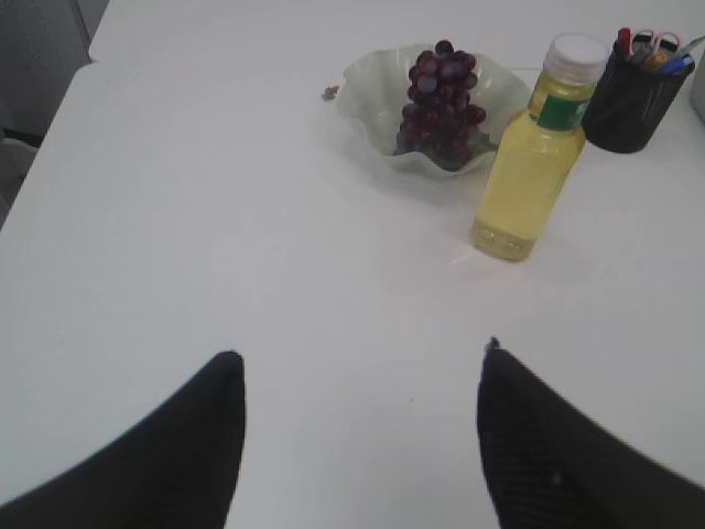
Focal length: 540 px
is the bottle over 4 cm wide
True or false? Answer: true
